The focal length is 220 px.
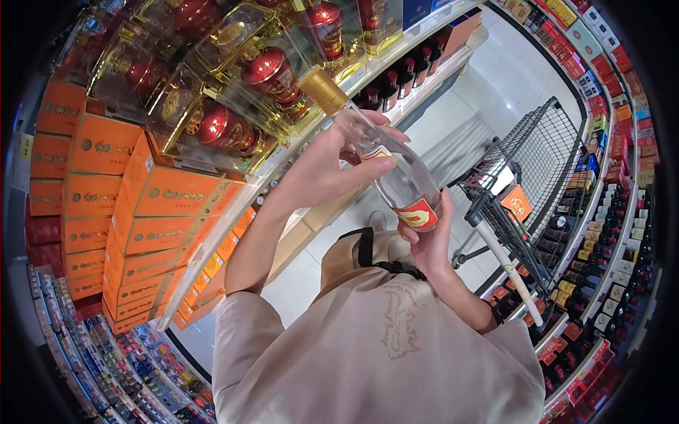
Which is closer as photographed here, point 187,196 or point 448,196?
point 448,196

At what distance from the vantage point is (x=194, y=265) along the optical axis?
0.529 metres

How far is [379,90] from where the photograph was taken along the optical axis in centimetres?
69.7

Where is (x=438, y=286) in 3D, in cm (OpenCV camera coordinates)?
(17.1, 12.3, 32.1)

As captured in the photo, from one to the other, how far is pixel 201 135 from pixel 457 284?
1.699 ft

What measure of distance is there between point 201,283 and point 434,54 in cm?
135.8

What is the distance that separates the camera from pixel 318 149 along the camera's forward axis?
217 millimetres

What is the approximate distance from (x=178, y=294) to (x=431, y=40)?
1.371 meters

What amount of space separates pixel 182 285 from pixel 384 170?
2.397 feet

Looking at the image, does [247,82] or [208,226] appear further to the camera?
[208,226]

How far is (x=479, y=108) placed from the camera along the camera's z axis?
1.227 meters

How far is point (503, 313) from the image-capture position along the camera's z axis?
0.954 metres

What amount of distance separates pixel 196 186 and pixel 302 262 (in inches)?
46.52

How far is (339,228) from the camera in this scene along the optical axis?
4.658 ft

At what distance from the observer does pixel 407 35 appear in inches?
16.72

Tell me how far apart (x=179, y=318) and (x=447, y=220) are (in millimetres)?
1164

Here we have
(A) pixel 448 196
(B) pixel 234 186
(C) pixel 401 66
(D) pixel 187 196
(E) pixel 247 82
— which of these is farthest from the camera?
(C) pixel 401 66

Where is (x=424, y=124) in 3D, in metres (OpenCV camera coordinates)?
(0.595, -0.596, 1.307)

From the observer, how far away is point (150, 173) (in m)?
0.254

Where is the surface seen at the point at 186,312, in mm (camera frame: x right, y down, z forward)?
(-726, 483, 782)

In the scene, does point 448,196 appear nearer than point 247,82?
Yes

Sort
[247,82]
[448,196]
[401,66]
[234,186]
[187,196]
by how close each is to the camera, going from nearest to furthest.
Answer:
[448,196], [247,82], [187,196], [234,186], [401,66]

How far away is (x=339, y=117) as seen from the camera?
216 mm
